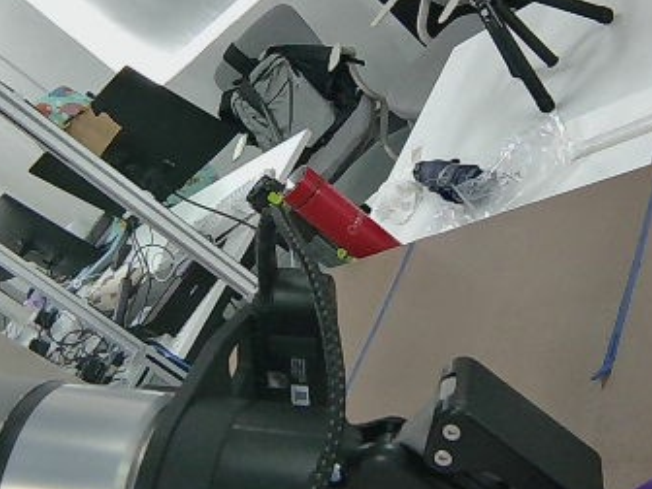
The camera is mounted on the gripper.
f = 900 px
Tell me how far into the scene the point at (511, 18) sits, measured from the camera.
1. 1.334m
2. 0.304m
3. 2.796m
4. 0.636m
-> 1.
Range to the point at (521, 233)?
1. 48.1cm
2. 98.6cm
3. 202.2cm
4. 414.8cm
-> 2.
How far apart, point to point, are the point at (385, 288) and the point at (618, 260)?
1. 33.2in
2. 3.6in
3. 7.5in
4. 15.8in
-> 4.
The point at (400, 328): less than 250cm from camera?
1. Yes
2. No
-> 1.
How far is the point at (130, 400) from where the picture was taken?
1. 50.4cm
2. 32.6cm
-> 2.
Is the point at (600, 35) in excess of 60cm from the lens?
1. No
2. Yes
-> 2.
